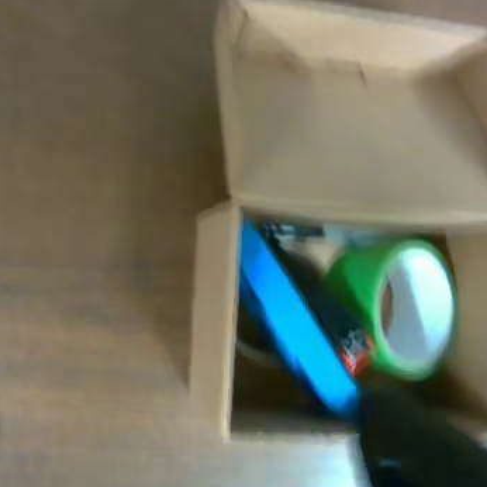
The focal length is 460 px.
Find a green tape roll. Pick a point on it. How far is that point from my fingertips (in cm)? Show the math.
Where the fingertips would meet: at (173, 399), depth ~ 9.5 cm
Green tape roll: at (403, 290), depth ~ 35.4 cm
Forward = object depth - fingertip depth = 35.4 - 9.5 = 25.9 cm
Right of the fingertips ~ 17.6 cm
Down from the fingertips ~ 0.8 cm
Straight-line distance = sqrt(forward**2 + right**2 + down**2) = sqrt(25.9**2 + 17.6**2 + 0.8**2) = 31.3 cm
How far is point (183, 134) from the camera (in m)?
0.359
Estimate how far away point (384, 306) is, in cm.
36.4
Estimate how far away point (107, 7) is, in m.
0.355
